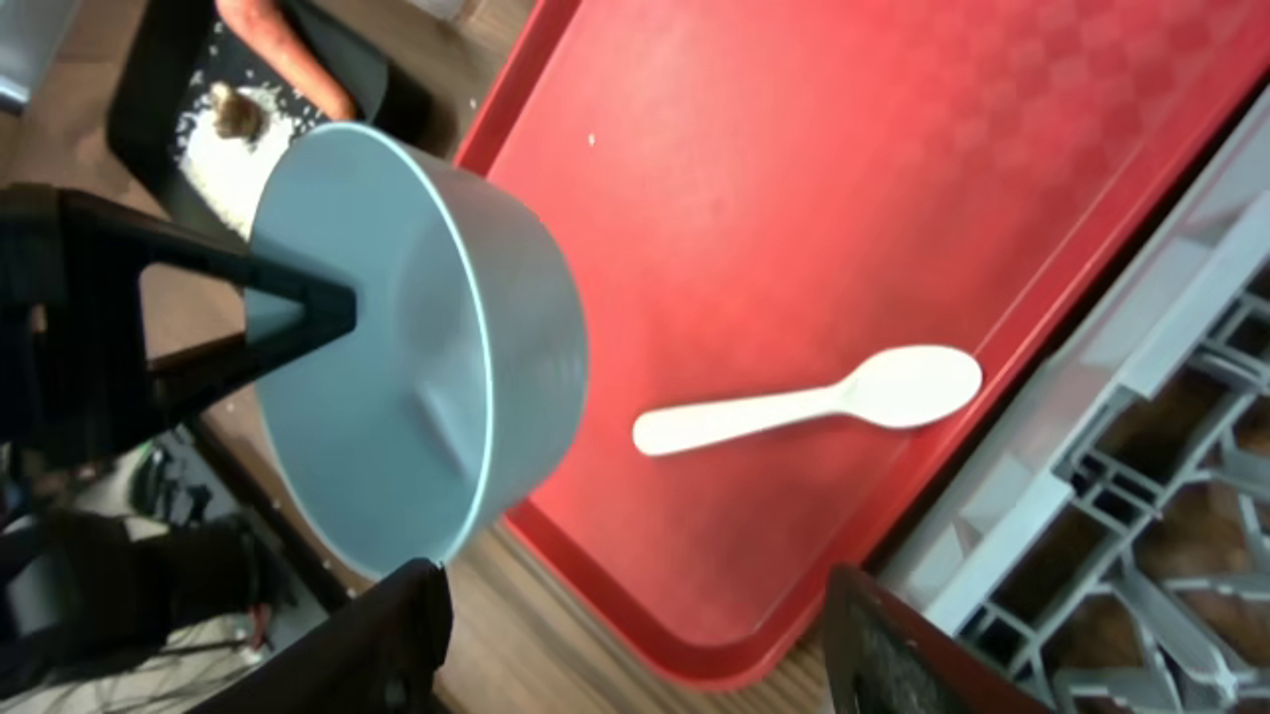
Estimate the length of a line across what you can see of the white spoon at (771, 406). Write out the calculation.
Actual size ≈ 15.6 cm
Edge pixels: (636, 426), (981, 376)
Apparent size = √((981 − 636)² + (426 − 376)²) = 349 px
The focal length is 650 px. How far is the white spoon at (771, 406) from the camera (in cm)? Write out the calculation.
Depth = focal length × actual size / apparent size = 650 × 15.6 / 349 = 29.1 cm
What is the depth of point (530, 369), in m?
0.152
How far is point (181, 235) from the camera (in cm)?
17.0
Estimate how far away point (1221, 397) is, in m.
0.229
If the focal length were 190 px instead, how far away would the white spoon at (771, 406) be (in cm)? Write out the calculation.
Depth = focal length × actual size / apparent size = 190 × 15.6 / 349 = 8.5 cm
